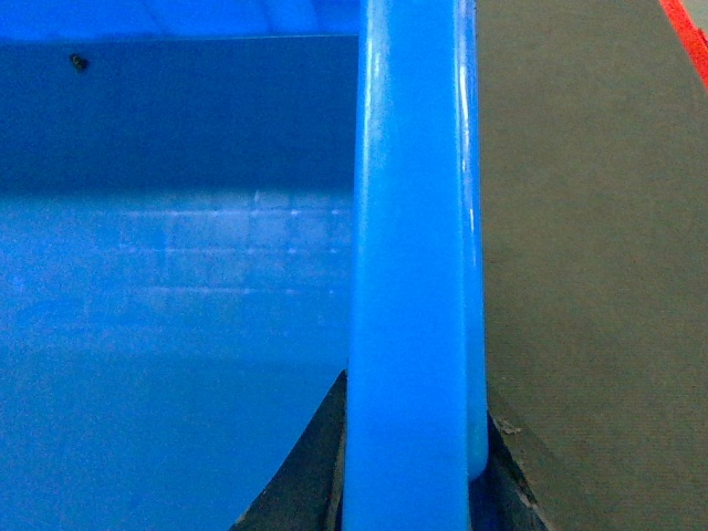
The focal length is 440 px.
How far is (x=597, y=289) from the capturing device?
38.6 cm

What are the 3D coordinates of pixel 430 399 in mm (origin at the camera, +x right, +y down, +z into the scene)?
(10, 17, 61)

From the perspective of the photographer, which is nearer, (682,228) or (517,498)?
(517,498)

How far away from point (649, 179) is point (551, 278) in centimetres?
17.1

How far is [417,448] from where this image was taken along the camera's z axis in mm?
60

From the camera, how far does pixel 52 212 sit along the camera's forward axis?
0.247 metres

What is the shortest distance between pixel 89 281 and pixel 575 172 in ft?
1.469

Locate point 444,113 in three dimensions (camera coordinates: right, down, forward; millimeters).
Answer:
(13, -25, 69)

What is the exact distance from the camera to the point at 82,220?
0.803 ft

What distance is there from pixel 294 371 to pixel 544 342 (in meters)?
0.240

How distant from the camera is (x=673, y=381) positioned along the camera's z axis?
0.339m

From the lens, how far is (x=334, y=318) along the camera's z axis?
221mm

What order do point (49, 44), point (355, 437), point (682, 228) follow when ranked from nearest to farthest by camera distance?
1. point (355, 437)
2. point (49, 44)
3. point (682, 228)

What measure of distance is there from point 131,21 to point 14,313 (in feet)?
0.570

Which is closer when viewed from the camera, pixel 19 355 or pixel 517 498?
pixel 517 498

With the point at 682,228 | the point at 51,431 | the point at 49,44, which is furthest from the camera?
the point at 682,228

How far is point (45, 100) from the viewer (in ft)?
0.856

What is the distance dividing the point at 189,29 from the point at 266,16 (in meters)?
0.048

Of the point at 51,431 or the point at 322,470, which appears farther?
the point at 51,431

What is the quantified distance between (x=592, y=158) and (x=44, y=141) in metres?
0.484

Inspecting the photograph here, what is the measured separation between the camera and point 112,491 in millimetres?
209

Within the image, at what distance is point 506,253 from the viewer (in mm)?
407

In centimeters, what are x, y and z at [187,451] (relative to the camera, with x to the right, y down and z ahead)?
(-8.3, 8.4, 20.9)
